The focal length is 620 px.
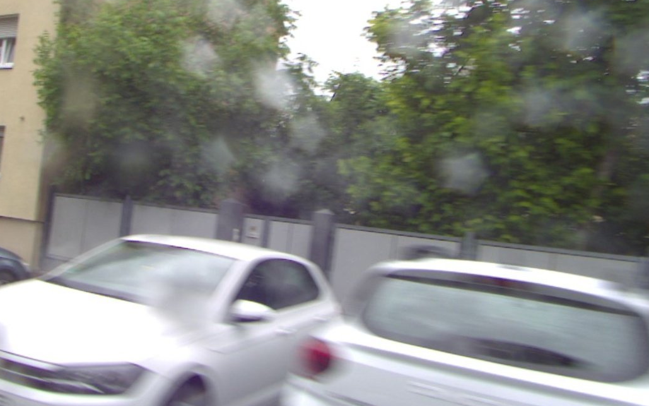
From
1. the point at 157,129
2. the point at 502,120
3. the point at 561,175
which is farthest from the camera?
the point at 157,129

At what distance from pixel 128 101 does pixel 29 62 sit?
3896 millimetres

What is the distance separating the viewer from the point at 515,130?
10196mm

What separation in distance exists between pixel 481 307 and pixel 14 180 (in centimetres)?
1356

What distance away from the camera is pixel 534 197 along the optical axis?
10.1 metres

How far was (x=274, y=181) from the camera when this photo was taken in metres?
12.1

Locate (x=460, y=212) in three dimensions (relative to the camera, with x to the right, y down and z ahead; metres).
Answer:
(2.13, 0.16, 10.36)

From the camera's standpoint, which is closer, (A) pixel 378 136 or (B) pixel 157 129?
(B) pixel 157 129

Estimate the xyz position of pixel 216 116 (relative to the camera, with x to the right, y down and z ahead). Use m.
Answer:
(-2.29, -1.75, 13.04)

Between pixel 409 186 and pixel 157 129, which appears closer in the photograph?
pixel 409 186

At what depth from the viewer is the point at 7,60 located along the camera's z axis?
1463 cm

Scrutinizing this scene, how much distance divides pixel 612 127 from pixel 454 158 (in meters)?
2.21

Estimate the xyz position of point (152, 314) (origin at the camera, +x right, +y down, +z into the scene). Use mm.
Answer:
(-1065, 665, 3719)

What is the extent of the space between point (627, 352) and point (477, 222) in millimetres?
7794

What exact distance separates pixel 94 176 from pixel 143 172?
3.56ft

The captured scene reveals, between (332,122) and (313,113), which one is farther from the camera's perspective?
(313,113)

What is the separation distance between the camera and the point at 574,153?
9699 millimetres

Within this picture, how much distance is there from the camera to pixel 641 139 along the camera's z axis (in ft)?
30.7

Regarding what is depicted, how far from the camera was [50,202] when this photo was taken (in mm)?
13625

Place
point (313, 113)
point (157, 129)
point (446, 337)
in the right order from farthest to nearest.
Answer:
point (313, 113) → point (157, 129) → point (446, 337)

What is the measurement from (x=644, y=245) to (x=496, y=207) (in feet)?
6.67

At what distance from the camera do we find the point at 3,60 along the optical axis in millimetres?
14610

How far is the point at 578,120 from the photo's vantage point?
34.5 ft
